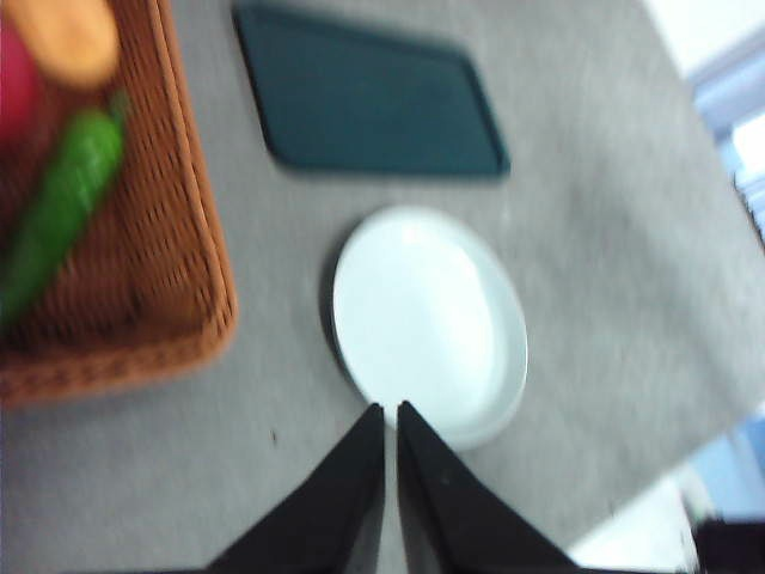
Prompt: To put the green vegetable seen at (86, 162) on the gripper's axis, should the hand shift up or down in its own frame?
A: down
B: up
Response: B: up

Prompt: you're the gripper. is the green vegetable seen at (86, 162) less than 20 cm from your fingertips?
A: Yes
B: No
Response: B: No

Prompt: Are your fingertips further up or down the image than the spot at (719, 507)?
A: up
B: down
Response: A: up

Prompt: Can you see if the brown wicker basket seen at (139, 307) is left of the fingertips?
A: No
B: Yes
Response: B: Yes

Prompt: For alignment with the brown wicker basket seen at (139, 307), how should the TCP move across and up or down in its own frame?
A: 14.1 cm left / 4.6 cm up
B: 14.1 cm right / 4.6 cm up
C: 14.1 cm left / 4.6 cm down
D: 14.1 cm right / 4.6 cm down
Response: C: 14.1 cm left / 4.6 cm down

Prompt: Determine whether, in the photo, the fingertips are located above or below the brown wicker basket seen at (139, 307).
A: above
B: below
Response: B: below

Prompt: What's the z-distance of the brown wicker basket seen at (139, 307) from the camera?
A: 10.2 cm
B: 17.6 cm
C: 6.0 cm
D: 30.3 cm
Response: D: 30.3 cm

